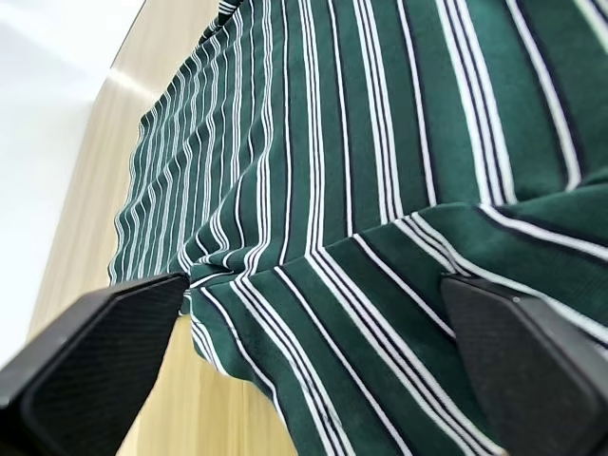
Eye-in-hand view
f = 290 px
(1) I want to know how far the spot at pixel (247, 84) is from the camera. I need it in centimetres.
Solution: 23
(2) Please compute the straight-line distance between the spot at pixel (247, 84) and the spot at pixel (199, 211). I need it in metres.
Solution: 0.11
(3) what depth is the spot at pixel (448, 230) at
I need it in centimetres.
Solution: 9
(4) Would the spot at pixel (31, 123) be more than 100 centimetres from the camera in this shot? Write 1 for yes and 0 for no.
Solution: 0
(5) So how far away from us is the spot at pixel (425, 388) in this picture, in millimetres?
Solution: 97
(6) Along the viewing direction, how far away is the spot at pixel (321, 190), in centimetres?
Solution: 14
